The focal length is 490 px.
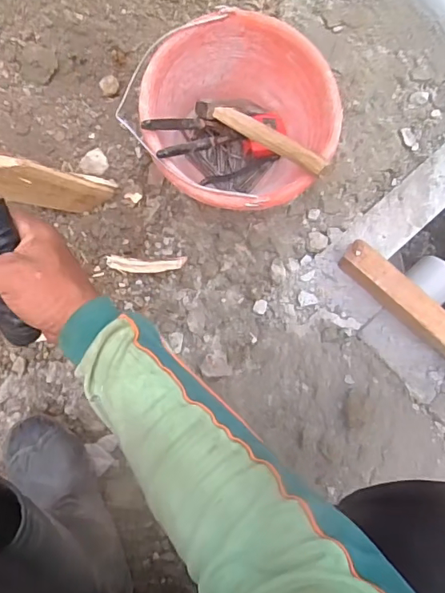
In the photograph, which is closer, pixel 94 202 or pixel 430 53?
pixel 94 202

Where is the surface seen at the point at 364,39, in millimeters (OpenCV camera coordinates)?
(229, -413, 787)

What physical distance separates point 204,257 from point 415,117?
400 millimetres

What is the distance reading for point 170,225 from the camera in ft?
2.421

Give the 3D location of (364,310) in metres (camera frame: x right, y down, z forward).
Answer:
(0.206, 0.021, 0.714)

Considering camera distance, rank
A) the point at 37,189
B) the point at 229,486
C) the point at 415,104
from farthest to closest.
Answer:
the point at 415,104, the point at 37,189, the point at 229,486

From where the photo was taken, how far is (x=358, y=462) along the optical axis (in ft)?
2.248

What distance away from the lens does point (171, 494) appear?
36.0 centimetres

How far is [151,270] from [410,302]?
36.1cm

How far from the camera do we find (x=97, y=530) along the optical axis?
21.44 inches

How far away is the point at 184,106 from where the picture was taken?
71.0 centimetres

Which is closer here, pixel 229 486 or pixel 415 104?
pixel 229 486

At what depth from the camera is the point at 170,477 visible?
0.360 meters

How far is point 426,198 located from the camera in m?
0.741

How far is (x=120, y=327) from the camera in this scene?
15.13 inches

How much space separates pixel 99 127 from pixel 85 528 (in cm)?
52.8

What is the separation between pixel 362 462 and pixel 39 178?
22.07 inches

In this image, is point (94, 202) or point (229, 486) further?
point (94, 202)

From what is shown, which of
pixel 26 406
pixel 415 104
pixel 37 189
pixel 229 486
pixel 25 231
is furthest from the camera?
pixel 415 104

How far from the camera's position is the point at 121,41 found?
72.6cm

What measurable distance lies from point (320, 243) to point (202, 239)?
6.98 inches

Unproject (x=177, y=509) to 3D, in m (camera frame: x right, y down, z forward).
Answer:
(-0.033, 0.153, 0.357)

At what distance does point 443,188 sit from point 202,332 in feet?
1.391
